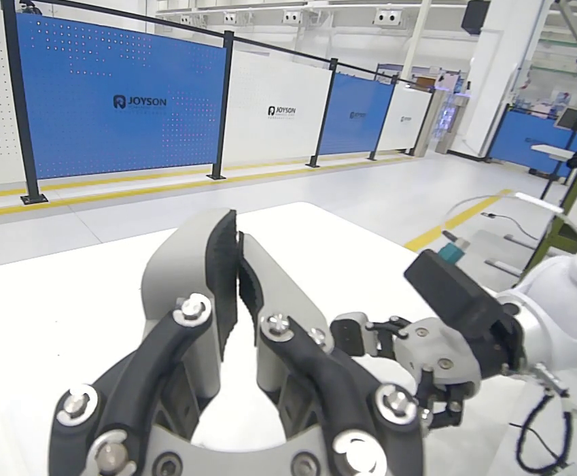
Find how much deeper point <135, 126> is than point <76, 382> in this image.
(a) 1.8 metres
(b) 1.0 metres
(a) 1.8 metres
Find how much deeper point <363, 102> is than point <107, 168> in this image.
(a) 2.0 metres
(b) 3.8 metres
(a) 2.0 metres
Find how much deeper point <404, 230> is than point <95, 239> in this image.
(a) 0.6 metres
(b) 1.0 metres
(b) 1.0 metres
